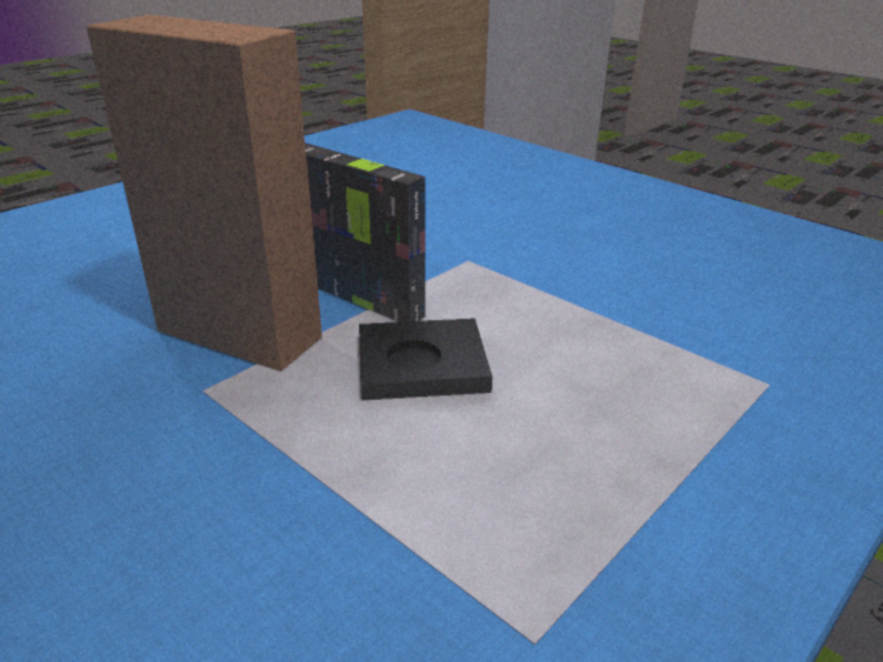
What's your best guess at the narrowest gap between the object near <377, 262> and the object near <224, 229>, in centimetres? 4.9
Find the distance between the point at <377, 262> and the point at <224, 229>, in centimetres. 11.7
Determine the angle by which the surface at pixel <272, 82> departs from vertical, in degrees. 0
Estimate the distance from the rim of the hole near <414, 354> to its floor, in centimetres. 0.7
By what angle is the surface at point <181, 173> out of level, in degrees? 90
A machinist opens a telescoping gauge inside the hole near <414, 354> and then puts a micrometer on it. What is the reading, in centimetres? 3.6
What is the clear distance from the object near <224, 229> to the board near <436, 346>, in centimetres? 2.6
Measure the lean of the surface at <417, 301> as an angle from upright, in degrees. 0
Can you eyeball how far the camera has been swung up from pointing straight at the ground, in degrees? 58
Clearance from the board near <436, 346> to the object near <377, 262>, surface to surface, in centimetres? 1.1
